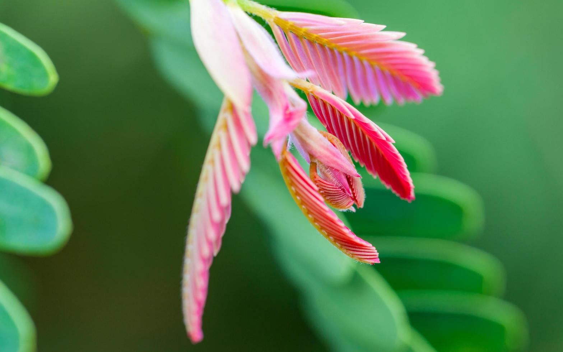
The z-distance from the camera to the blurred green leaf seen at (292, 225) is 7.2 centimetres.
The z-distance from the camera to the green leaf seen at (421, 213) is 8.4 centimetres.
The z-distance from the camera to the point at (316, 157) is 4.9 centimetres.
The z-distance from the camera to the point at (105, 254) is 9.6 centimetres.
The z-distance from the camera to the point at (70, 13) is 9.5 centimetres.
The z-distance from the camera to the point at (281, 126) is 4.6 centimetres.
